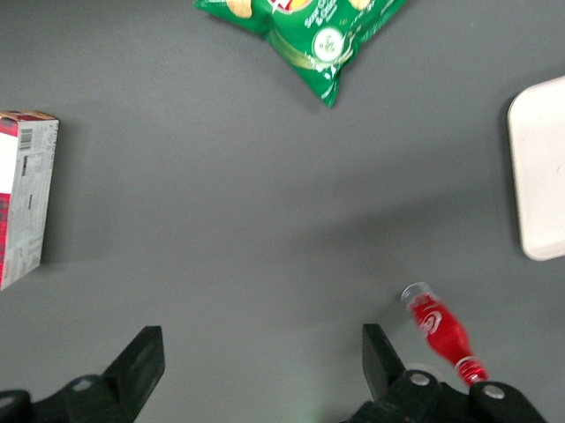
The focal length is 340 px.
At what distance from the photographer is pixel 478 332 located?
59.0cm

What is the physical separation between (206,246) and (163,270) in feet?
0.270

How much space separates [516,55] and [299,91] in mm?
298

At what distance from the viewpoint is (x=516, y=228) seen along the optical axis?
1.757ft

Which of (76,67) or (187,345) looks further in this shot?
(187,345)

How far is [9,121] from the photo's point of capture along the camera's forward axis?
40.6 cm

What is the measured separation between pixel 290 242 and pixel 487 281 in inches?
13.10

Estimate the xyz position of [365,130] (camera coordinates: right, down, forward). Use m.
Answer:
(0.115, -0.123, 0.492)

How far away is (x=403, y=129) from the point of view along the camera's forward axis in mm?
492

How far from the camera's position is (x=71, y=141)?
49.4 centimetres

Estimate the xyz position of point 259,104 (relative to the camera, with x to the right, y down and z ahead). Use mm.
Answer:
(-37, -157, 481)

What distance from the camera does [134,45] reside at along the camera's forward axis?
1.502 ft

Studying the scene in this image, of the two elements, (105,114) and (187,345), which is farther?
(187,345)

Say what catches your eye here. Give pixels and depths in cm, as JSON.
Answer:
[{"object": "tray", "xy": [540, 176], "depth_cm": 50.9}]

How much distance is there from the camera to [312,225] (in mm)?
532

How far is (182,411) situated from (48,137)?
52.1 cm

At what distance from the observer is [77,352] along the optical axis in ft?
1.961

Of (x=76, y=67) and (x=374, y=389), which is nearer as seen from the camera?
(x=374, y=389)
